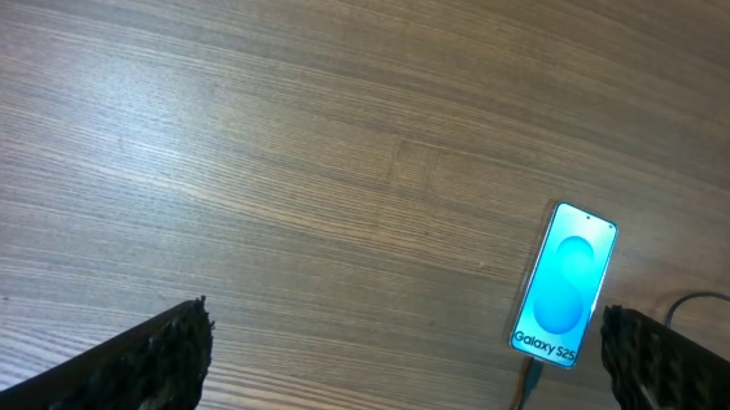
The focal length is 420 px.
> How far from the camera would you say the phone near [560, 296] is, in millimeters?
399
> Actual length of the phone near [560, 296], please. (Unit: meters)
0.145
